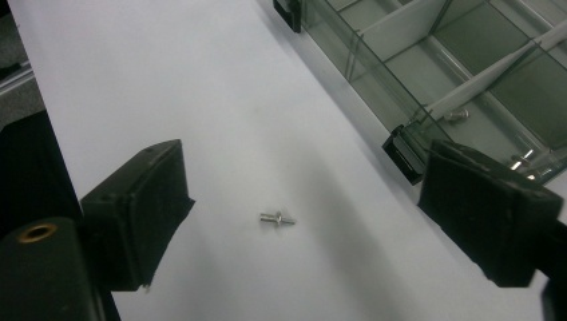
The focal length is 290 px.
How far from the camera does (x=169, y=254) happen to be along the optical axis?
15.8 cm

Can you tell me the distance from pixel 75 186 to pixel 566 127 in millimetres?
268

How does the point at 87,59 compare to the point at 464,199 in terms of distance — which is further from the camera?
the point at 87,59

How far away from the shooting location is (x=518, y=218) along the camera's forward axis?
6.5 centimetres

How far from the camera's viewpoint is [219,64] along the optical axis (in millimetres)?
188

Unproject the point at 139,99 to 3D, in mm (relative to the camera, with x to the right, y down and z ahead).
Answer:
(-92, -40, 187)

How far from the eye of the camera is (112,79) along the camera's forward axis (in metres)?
0.19

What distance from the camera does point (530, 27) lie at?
18.0 centimetres

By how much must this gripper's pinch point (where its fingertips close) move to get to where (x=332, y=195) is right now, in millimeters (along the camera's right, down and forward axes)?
(18, 11, 45)

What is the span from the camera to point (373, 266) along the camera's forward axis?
143 mm

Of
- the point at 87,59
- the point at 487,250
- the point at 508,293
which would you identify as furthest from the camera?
the point at 87,59

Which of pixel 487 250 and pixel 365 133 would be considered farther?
pixel 365 133

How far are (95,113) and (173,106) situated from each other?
0.05 meters

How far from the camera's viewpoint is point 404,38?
0.17m

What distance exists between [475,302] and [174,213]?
0.14 metres

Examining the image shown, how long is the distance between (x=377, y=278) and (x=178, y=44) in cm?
18.8

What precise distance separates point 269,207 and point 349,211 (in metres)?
0.04

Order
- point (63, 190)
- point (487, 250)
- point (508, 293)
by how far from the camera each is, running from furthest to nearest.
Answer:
1. point (63, 190)
2. point (508, 293)
3. point (487, 250)

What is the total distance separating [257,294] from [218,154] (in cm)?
8.0

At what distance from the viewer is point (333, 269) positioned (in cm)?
14.5

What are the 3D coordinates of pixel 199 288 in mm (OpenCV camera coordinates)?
(-43, 66, 151)

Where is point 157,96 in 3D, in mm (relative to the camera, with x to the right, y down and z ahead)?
(-80, -41, 186)

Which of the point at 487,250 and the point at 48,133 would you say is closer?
the point at 487,250

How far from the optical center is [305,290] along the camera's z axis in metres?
0.14

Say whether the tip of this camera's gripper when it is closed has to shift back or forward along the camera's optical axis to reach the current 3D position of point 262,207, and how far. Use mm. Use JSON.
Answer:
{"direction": "forward", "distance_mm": 48}

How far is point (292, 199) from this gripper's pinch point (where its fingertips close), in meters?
0.05

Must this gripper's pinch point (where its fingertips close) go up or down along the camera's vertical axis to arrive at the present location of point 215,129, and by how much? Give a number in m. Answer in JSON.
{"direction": "up", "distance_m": 0.028}
